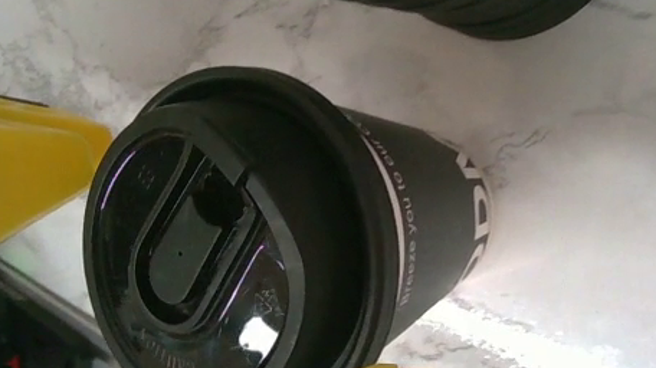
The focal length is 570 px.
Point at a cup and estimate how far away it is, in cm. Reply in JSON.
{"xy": [274, 230], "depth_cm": 11.0}
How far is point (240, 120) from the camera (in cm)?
12.0
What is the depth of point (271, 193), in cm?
11.0
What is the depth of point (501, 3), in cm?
16.5
